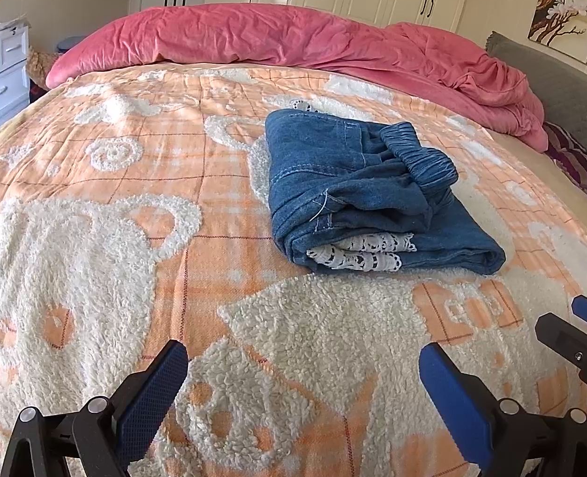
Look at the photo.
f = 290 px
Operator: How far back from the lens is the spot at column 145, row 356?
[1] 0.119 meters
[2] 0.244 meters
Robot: [1]
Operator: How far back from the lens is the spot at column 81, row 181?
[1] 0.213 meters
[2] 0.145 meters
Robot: [1]
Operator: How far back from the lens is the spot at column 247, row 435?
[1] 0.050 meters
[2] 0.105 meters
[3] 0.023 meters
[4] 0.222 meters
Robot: [2]
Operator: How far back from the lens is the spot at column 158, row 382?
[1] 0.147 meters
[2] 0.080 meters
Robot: [2]
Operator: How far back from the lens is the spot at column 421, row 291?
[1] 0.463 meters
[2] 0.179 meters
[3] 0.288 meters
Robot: [2]
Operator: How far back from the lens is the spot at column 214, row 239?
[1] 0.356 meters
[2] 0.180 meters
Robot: [2]
